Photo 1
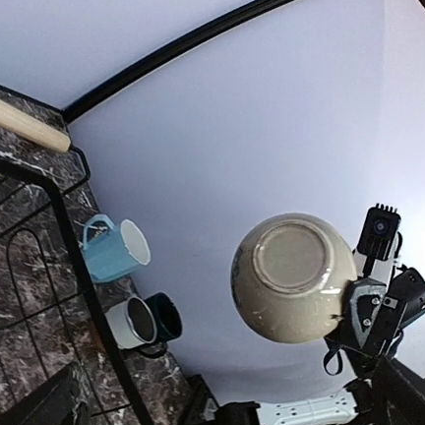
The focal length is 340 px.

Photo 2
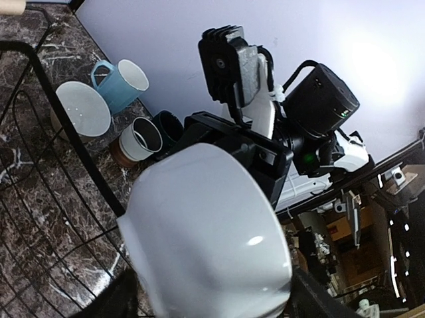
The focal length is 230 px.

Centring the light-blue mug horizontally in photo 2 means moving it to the right.
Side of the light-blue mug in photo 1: left.
